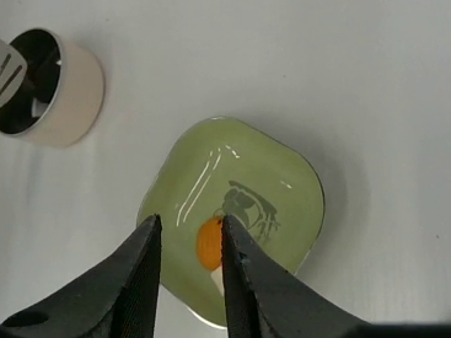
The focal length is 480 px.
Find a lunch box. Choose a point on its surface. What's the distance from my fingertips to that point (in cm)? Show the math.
Where the fingertips would meet: pixel (188, 223), depth: about 14.9 cm
Lunch box: pixel (71, 92), depth: about 46.4 cm
Ahead = object depth - fingertip depth = 46.4 - 14.9 = 31.5 cm
Right of the fingertips: about -12.0 cm
Down from the fingertips: about -8.3 cm
Total distance = sqrt(ahead^2 + right^2 + down^2) = sqrt(31.5^2 + (-12.0)^2 + (-8.3)^2) = 34.7 cm
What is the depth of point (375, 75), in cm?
36.5
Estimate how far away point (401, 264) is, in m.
0.327
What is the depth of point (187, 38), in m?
0.470
